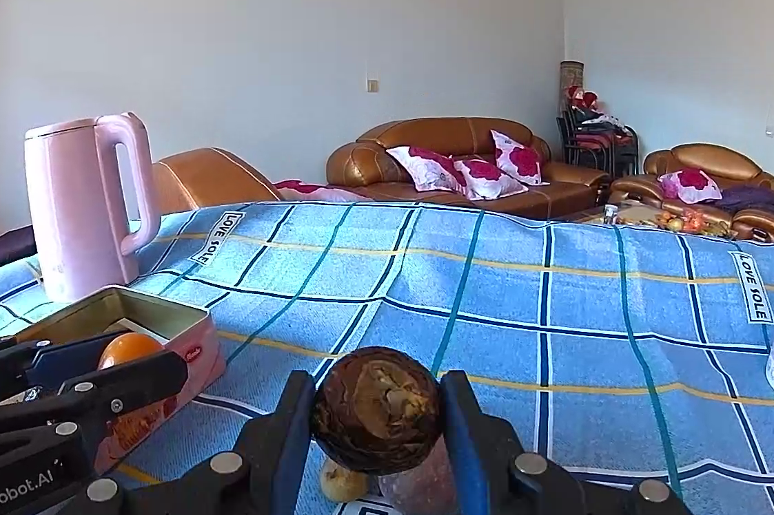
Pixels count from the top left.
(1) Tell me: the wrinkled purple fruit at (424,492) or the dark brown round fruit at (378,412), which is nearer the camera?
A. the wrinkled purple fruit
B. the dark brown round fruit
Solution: B
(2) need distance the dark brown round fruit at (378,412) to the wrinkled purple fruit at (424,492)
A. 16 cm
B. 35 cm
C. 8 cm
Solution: C
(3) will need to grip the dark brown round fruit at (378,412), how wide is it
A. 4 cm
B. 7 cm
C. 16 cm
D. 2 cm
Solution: A
